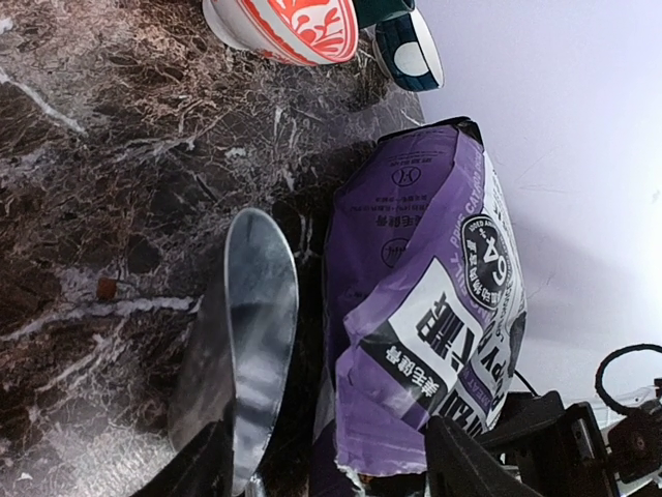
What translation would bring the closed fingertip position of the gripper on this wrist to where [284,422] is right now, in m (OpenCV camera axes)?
(-0.025, 0.049, 0.102)

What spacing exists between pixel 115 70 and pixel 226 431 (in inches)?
5.87

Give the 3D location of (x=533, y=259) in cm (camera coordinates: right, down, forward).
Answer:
(38.9, 1.7, 57.7)

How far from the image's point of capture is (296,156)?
9.16 inches

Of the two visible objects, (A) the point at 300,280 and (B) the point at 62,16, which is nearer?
(B) the point at 62,16

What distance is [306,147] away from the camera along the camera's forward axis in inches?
9.60

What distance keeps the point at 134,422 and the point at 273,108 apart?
194 millimetres

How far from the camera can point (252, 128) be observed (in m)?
0.20

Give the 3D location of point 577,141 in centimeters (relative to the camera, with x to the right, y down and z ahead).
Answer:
(43.1, -18.3, 47.2)

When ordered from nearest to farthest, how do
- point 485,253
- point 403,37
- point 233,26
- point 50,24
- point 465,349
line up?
point 50,24, point 233,26, point 465,349, point 485,253, point 403,37

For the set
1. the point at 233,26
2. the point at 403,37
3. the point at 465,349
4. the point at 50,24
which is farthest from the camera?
the point at 403,37

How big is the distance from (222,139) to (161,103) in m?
0.04

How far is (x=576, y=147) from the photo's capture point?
477mm

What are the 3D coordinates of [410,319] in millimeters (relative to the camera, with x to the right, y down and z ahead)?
(42, 33, 165)

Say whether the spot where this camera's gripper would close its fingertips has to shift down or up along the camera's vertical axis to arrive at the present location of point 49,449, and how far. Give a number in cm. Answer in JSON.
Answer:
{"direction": "down", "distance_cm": 1.8}

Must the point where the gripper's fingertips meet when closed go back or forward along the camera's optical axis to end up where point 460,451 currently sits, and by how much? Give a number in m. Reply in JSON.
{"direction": "back", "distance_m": 0.024}

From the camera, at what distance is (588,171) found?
18.85 inches

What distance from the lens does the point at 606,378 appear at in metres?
0.56

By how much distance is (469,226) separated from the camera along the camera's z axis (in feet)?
0.68

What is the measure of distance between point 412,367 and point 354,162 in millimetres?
194

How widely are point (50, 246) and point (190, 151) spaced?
82 mm

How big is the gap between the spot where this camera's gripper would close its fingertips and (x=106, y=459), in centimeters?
9.3

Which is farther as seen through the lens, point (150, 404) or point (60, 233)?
point (150, 404)

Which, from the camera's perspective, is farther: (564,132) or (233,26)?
(564,132)

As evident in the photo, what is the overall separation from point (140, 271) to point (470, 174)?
214 mm

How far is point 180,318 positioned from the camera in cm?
14.7

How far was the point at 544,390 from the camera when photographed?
63.2 cm
